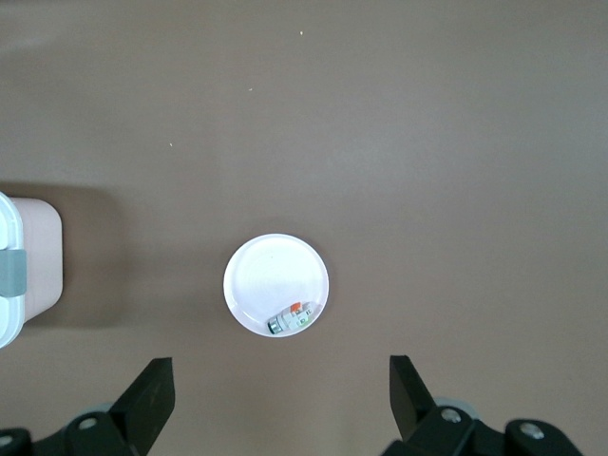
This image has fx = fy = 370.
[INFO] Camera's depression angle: 85 deg
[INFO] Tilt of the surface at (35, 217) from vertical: 12 deg
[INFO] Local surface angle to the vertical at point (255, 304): 88 deg
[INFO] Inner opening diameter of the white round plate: 170mm
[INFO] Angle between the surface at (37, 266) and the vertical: 13 deg
